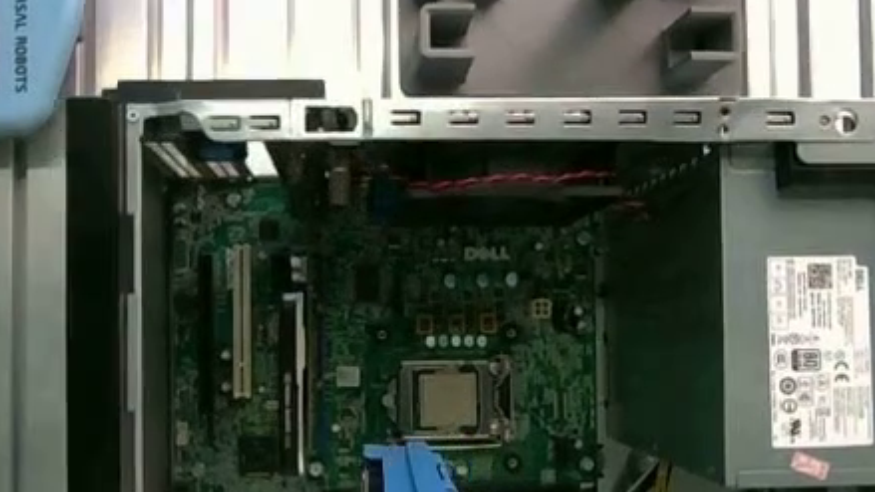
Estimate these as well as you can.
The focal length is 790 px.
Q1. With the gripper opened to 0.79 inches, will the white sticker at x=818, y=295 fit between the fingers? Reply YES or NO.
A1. NO.

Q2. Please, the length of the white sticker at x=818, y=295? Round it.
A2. About 3 inches.

